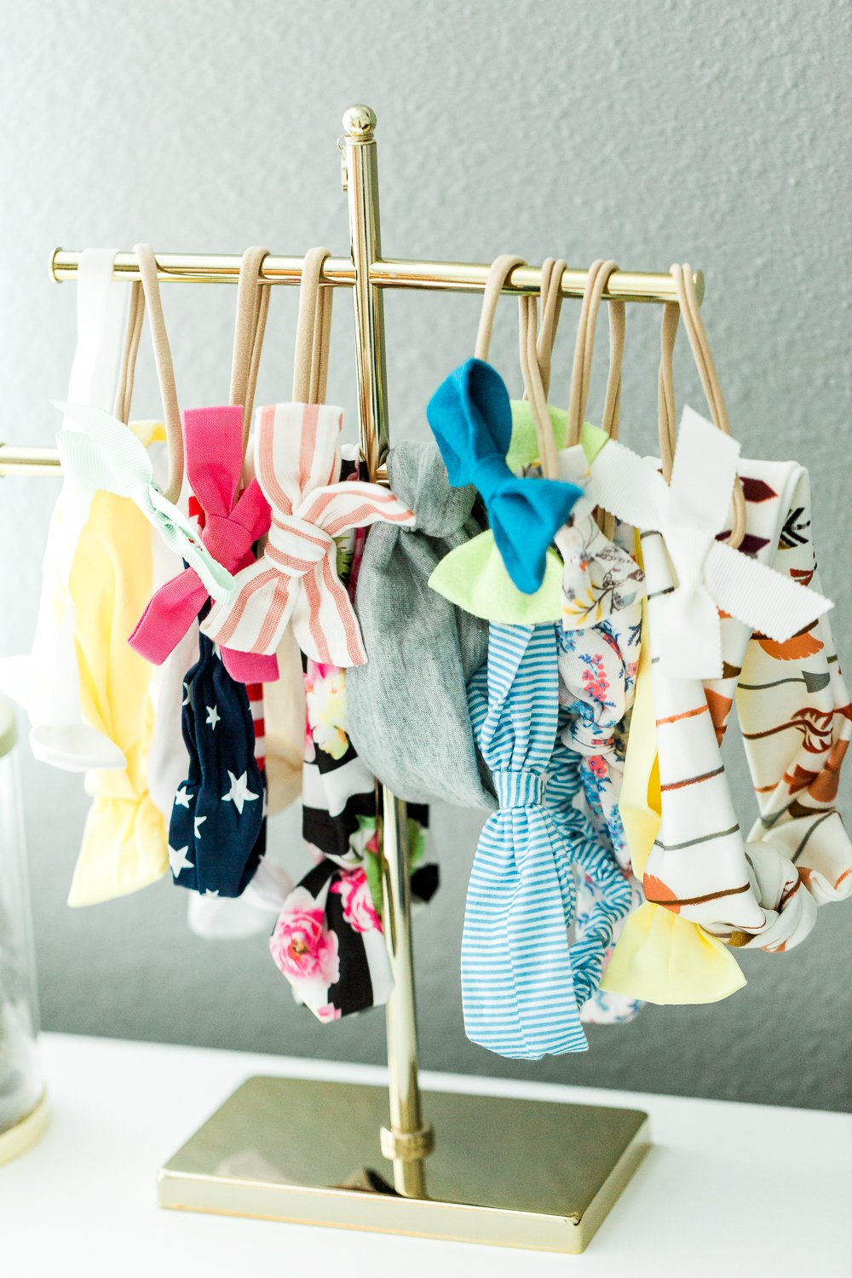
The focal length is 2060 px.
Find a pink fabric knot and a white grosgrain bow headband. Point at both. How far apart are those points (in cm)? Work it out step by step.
Pink fabric knot: pixel (216, 536), depth ~ 76.2 cm
White grosgrain bow headband: pixel (698, 546), depth ~ 71.0 cm
Difference in the image plane ~ 17.2 cm
Depth difference = 76.2 - 71.0 = 5.2 cm
Straight-line distance = sqrt(difference in the image plane**2 + depth difference**2) = sqrt(17.2**2 + 5.2**2) = 18.0 cm
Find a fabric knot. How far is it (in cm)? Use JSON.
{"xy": [302, 542], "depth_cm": 75.6}
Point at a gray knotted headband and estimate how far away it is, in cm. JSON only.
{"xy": [418, 644], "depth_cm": 76.2}
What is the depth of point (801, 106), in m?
0.865
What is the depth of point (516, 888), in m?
0.766
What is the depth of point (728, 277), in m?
0.888
